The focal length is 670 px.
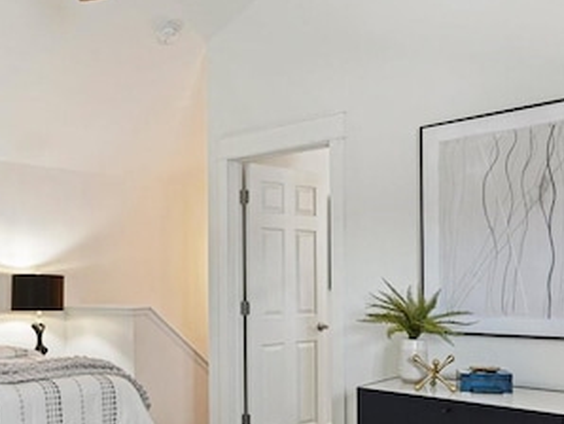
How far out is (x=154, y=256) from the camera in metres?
5.87

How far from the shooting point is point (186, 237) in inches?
242

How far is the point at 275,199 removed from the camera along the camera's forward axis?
4.53 metres

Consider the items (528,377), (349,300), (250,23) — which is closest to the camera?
(528,377)

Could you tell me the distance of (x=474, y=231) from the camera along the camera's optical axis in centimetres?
314

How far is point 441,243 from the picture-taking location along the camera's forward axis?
324 centimetres

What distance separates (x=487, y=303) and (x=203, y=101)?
2.93 m

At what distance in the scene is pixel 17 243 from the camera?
16.3 feet

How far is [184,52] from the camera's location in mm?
4657

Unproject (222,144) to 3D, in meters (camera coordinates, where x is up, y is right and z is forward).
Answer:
(0.41, -0.39, 4.31)

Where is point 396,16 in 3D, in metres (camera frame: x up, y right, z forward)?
(0.93, 0.53, 3.55)

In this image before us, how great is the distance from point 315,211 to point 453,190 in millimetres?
1730

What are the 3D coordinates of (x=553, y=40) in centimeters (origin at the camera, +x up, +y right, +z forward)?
(67, 108, 306)

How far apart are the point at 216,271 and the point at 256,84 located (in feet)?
3.81

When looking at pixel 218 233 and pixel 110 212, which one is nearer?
pixel 218 233

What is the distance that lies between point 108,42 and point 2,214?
5.23 ft

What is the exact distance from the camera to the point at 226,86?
4343 millimetres

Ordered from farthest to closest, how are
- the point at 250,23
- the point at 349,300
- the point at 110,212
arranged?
the point at 110,212 → the point at 250,23 → the point at 349,300

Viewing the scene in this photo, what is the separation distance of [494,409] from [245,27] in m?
2.72

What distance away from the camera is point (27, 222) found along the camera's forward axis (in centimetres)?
504

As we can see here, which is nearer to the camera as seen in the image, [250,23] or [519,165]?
[519,165]

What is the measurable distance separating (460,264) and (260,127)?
1.53 meters

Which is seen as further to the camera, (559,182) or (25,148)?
(25,148)
